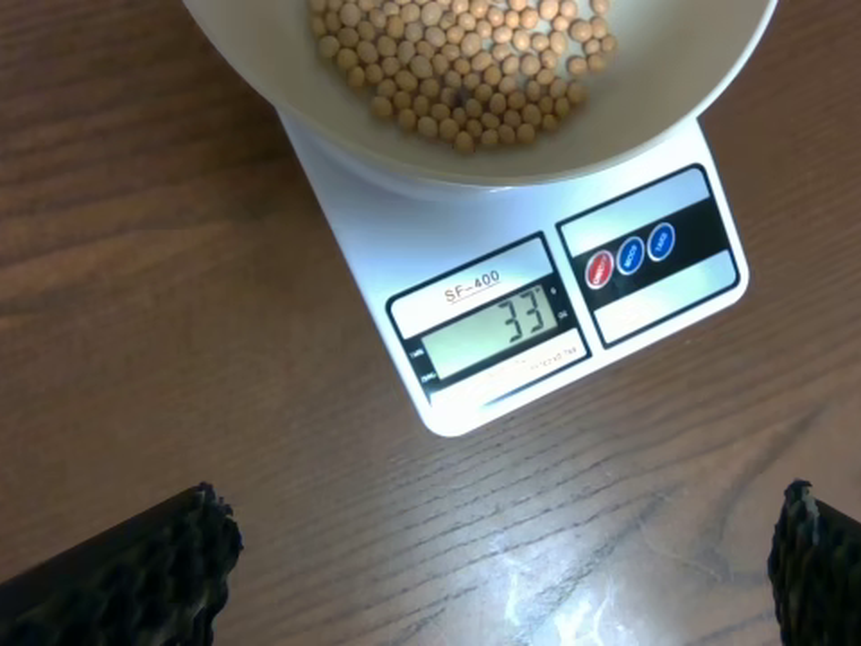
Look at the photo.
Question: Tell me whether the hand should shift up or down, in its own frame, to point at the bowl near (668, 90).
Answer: up

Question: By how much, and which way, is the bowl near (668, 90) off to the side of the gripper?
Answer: right 4.8 centimetres

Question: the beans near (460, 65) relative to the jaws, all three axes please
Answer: left 1.6 centimetres, up 6.4 centimetres and forward 14.7 centimetres

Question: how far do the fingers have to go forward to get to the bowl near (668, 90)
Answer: roughly 11.5 centimetres

